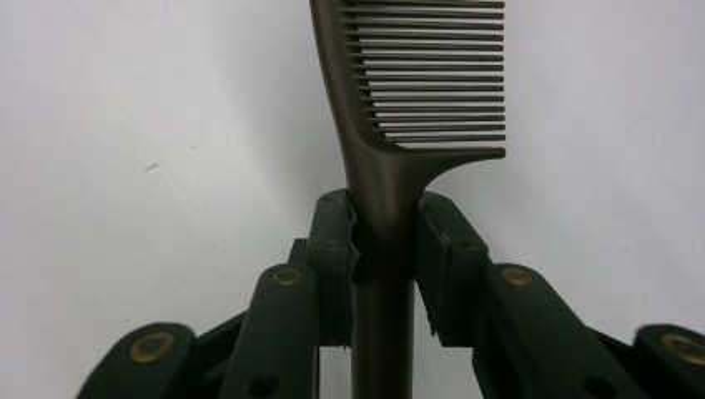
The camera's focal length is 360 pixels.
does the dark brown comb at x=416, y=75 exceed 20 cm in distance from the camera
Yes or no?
No
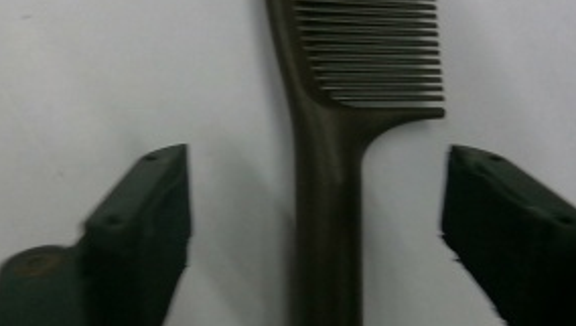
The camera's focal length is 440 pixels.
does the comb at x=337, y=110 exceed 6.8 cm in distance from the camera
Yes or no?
Yes
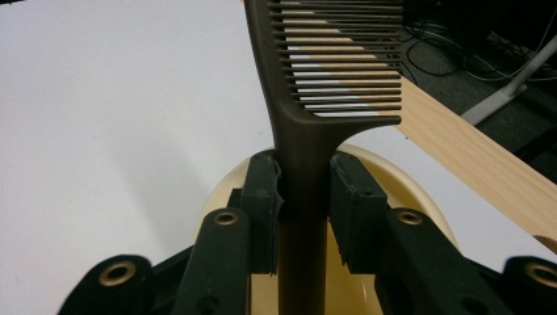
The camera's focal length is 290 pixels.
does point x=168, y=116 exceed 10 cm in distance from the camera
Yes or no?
Yes
